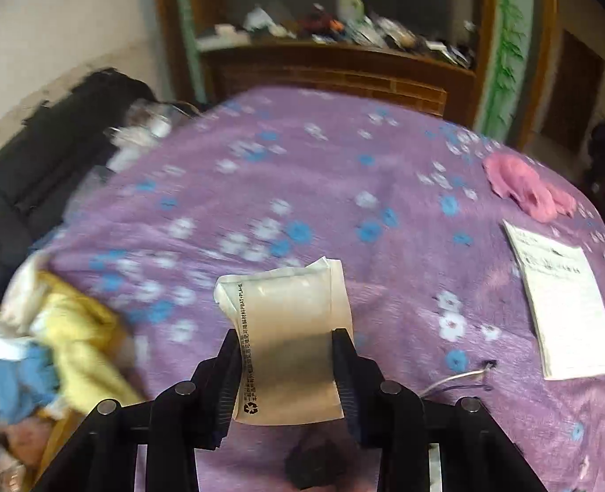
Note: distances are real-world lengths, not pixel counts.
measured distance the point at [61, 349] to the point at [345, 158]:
357 mm
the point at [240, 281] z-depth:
117 mm
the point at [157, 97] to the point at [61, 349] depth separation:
1170 mm
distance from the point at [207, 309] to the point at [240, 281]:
97 mm
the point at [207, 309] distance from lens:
196 mm
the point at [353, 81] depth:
881 mm
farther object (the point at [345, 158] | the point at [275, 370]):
The point at [345, 158]
